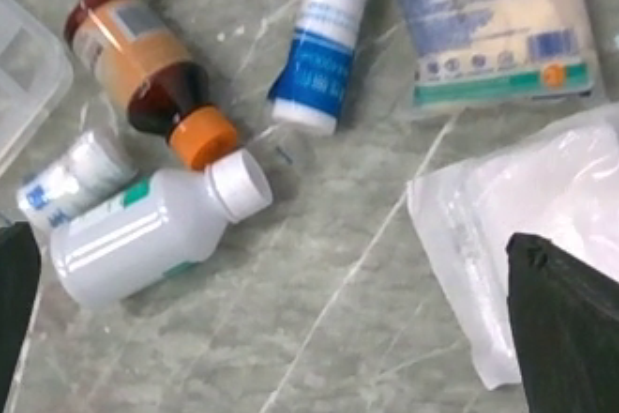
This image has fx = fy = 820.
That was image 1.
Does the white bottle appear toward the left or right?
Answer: left
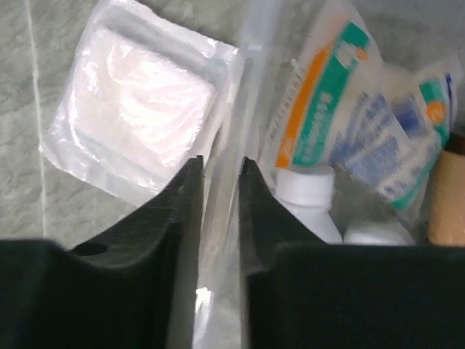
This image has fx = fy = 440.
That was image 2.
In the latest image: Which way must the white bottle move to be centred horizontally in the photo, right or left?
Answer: left
